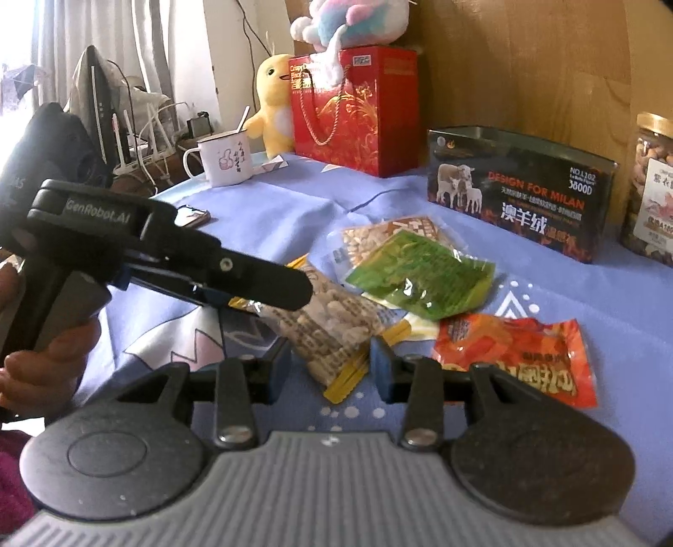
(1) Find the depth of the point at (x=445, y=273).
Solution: 8 in or so.
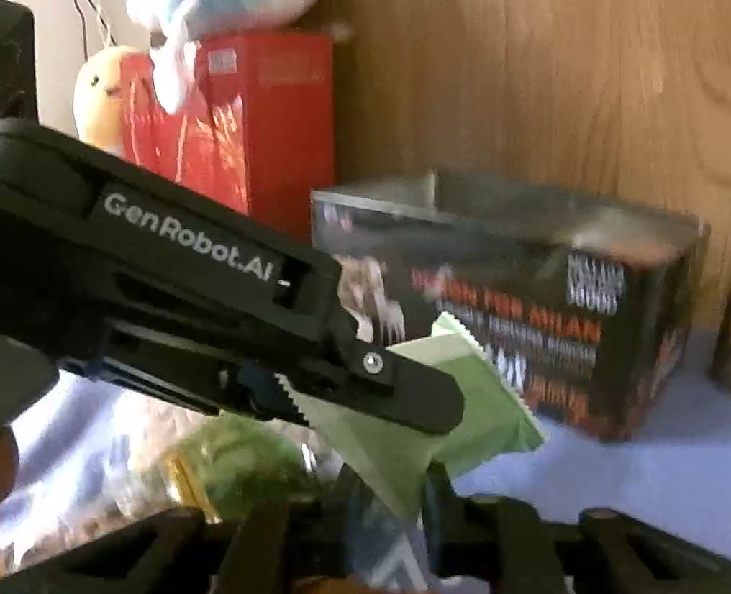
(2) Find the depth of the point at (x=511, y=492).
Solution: 8 in or so.
